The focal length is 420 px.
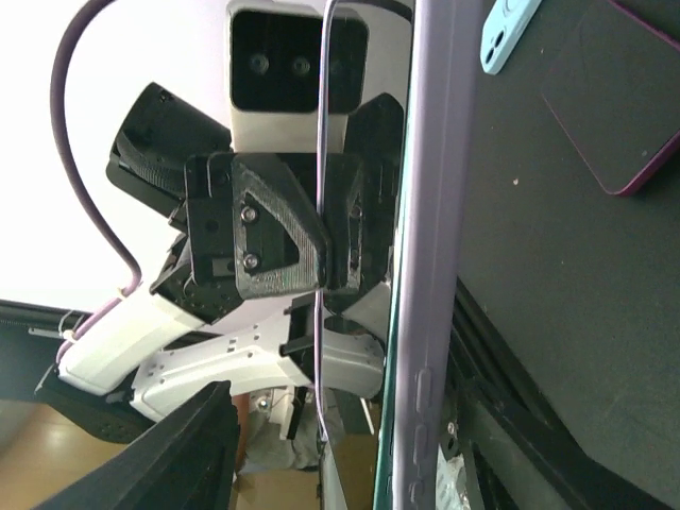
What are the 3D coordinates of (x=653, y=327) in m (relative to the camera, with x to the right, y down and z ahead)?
(0.157, 0.035, 0.203)

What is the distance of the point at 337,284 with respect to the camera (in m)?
0.138

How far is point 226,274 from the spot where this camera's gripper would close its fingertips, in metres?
0.129

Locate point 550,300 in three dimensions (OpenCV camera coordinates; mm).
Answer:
(146, 30, 281)

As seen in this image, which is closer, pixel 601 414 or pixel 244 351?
pixel 601 414

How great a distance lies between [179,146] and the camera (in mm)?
242

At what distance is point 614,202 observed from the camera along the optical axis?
24.2cm

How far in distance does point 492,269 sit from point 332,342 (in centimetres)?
15.4

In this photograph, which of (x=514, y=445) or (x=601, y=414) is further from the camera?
(x=601, y=414)

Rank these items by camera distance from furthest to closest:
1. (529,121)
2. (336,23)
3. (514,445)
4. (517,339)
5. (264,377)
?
(264,377)
(529,121)
(517,339)
(336,23)
(514,445)

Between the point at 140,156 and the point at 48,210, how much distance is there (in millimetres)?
516

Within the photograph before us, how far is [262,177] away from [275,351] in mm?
242

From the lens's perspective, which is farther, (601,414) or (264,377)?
(264,377)

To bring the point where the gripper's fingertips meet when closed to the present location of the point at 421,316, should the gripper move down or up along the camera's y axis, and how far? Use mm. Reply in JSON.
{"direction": "up", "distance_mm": 22}

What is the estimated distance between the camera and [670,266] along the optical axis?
200mm

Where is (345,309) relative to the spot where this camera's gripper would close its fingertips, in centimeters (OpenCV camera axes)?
(0.7, 1.6, 28.8)

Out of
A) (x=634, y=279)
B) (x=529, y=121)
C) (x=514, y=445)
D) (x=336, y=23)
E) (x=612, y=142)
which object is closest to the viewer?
(x=514, y=445)

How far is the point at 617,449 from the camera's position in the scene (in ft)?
0.688

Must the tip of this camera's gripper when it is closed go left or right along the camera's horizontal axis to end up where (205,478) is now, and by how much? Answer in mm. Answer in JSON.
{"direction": "left", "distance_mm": 28}

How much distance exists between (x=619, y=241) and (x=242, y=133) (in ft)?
0.699

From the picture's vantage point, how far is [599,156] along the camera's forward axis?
0.248m

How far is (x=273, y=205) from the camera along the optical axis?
0.159 meters

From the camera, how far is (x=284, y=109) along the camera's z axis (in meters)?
0.185

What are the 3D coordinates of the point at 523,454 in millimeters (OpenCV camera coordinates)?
(28, 30, 62)

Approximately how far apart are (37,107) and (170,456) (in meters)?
0.683

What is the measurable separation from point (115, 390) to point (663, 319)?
0.454m

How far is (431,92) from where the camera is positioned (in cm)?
6.8
